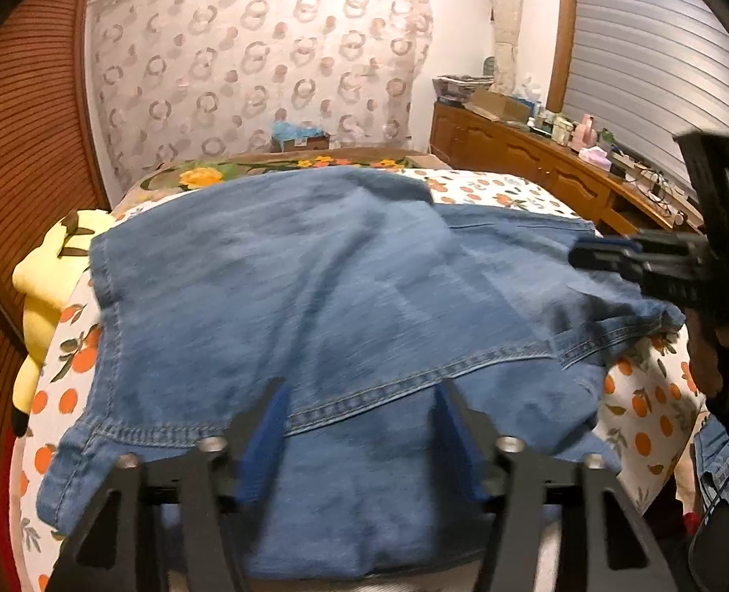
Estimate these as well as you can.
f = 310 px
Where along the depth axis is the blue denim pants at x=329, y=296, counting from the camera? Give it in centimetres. 16.7
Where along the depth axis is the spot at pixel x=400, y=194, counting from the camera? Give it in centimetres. 23.9
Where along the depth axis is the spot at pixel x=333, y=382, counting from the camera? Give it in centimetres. 13.5
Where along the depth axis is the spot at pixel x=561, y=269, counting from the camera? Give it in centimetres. 25.2
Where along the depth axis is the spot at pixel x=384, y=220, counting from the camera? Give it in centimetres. 21.8
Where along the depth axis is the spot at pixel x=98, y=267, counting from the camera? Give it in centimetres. 15.2
